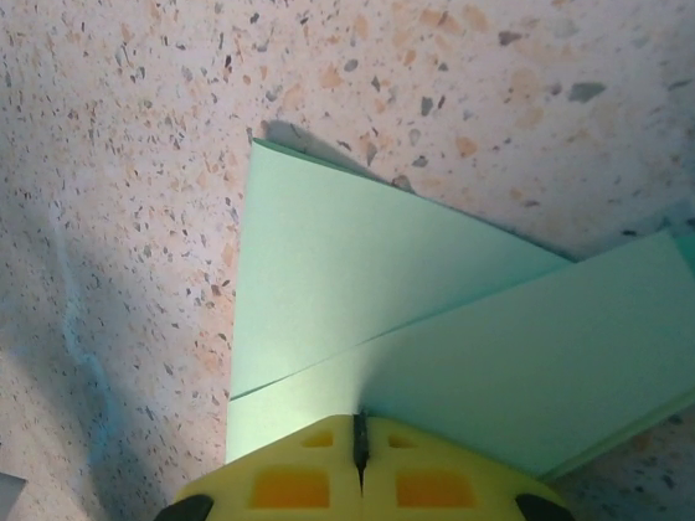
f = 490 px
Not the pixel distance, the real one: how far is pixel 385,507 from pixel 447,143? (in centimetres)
That's roughly 4.9 centimetres.
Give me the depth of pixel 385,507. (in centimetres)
It's 6.0 centimetres away.
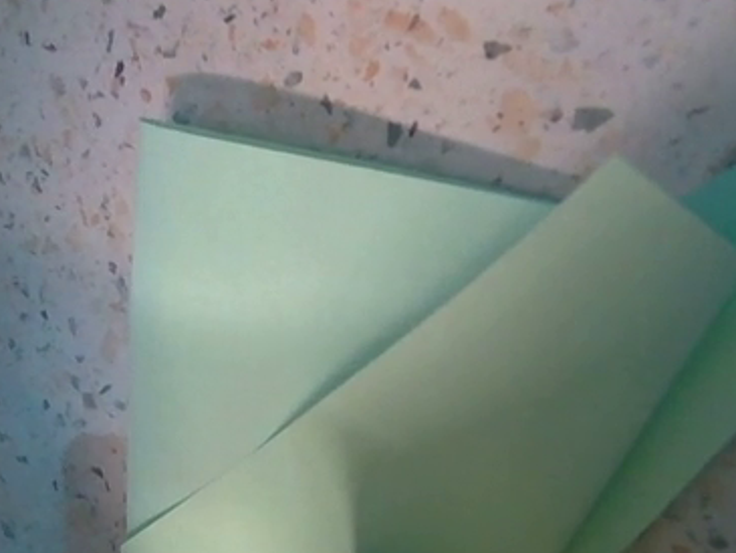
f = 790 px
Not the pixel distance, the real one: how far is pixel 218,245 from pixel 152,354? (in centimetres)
That's roughly 2.2 centimetres.
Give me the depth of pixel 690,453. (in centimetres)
It's 7.2 centimetres away.
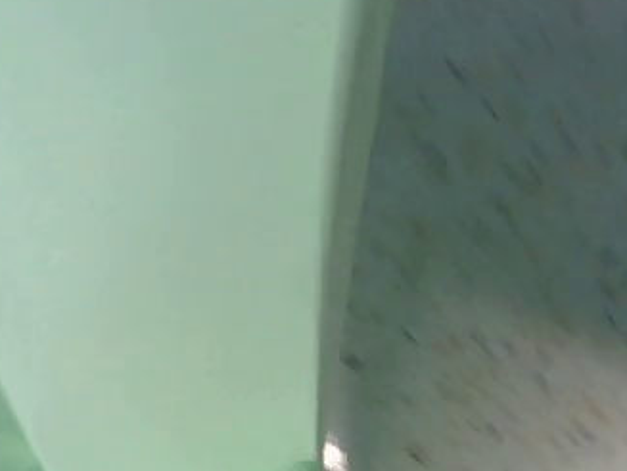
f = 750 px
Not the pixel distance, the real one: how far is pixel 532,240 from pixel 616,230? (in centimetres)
That's roughly 1.6 centimetres.
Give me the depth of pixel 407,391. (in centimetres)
It's 16.2 centimetres away.
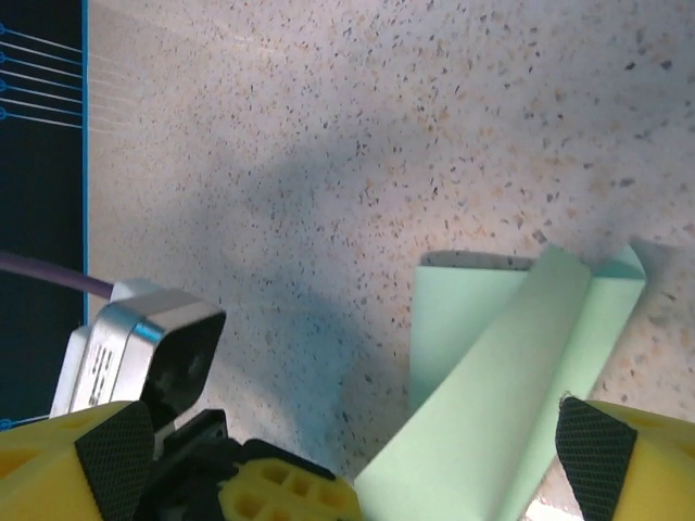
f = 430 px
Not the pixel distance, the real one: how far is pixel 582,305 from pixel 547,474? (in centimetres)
That's roughly 5.7 centimetres.
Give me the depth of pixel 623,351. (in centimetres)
It's 12.0 centimetres away.
